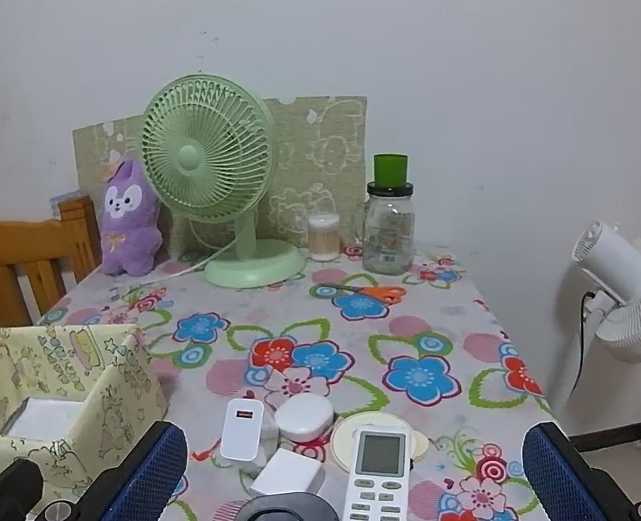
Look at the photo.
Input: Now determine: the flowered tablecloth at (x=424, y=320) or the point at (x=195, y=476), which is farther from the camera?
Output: The flowered tablecloth at (x=424, y=320).
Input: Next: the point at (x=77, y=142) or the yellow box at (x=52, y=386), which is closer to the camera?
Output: The yellow box at (x=52, y=386).
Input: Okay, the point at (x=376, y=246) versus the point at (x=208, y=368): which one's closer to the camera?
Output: The point at (x=208, y=368).
